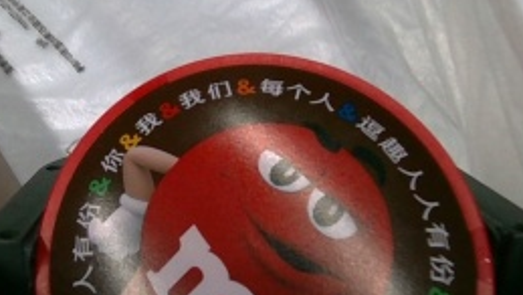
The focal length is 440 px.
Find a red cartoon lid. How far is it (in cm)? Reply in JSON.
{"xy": [263, 257], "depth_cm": 6.2}
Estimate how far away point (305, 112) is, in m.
0.069
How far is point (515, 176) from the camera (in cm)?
14.9
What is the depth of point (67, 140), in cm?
15.7
